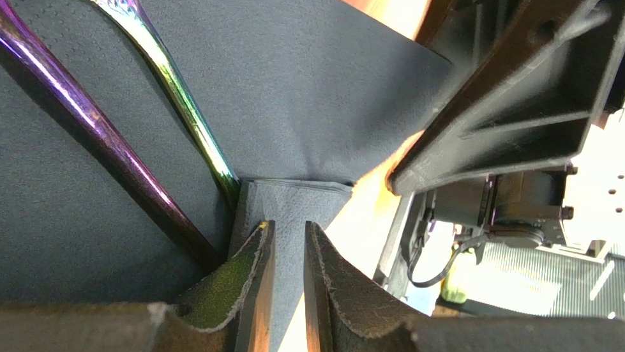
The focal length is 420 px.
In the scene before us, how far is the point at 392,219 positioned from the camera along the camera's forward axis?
1.277 ft

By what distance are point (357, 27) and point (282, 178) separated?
66 millimetres

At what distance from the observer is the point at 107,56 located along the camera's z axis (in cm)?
8.2

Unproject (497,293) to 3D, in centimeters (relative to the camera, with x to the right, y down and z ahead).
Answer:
(178.4, 113.8, 408.0)

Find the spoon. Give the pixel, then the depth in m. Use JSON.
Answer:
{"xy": [164, 70], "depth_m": 0.094}

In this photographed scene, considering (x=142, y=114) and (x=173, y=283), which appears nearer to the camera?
(x=142, y=114)

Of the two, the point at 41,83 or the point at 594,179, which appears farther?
the point at 594,179

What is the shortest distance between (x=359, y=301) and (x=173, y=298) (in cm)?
6.1

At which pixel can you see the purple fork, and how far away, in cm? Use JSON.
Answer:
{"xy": [82, 123], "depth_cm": 7.8}

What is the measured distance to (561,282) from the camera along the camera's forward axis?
13.337 feet

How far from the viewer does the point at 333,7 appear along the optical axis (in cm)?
15.1

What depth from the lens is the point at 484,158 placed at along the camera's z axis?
0.601ft

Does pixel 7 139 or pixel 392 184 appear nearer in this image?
pixel 7 139

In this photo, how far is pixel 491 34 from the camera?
19.3cm

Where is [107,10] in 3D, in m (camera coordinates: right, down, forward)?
(-0.040, -0.033, 0.079)

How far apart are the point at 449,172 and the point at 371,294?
0.108 meters

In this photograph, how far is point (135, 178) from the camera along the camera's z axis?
9.2cm

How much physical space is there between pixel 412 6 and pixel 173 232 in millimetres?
273

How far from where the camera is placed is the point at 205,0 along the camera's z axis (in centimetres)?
10.3
